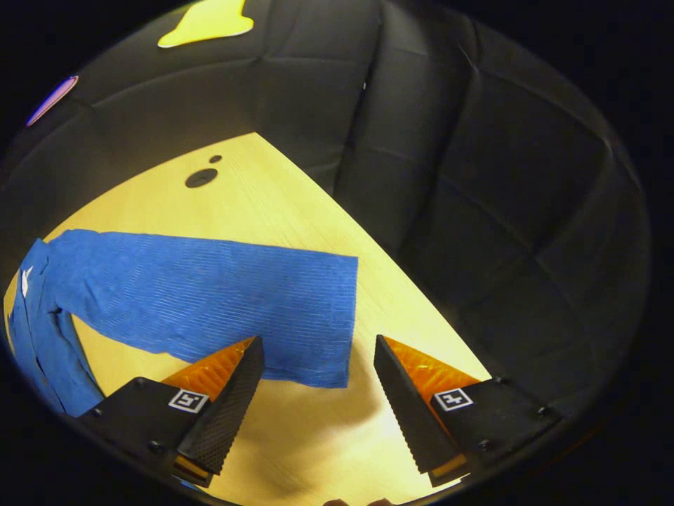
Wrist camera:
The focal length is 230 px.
> Depth reading at pixel [354, 195]?
approximately 28.4 inches
> Between pixel [287, 379] and pixel [261, 182], which is further from where the shot was taken?
pixel [261, 182]
> Quick check: how far is pixel [261, 182] from pixel [354, 195]?
approximately 18.2 inches
> How big is the depth gap between pixel [411, 245] and pixel [391, 136]?
approximately 7.2 inches
> Please compute the straight-line distance between pixel [391, 136] and pixel [380, 165].
approximately 4.3 inches
> Determine the distance from pixel [411, 245] to pixel [456, 356].
approximately 23.4 inches
> Which has the larger depth value, pixel [456, 356] or pixel [380, 165]?
pixel [380, 165]
